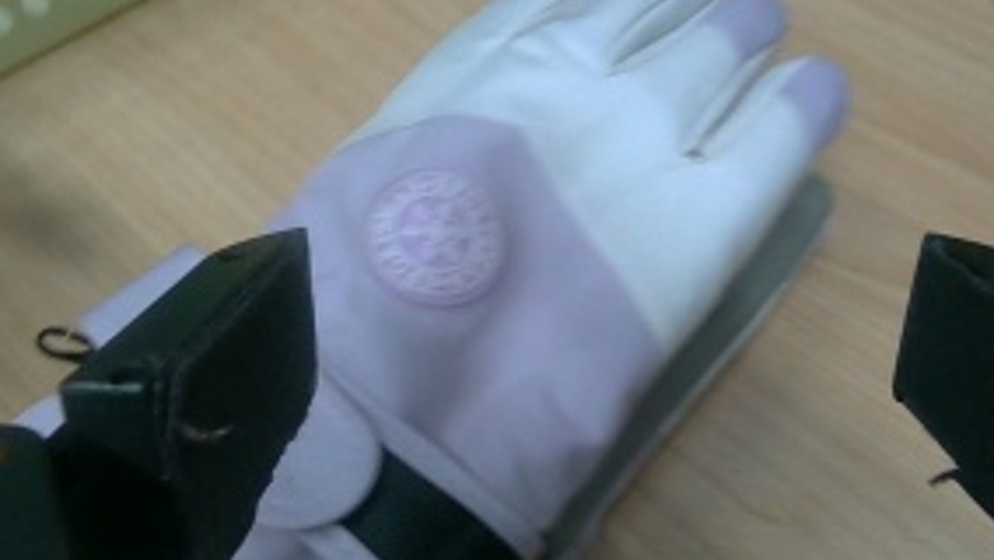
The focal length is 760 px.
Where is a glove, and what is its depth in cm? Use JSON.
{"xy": [540, 211], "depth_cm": 18.0}
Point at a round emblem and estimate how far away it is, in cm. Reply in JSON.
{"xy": [435, 246], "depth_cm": 17.0}
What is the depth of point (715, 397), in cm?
21.4
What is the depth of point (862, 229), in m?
0.247
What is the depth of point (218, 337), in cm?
7.1
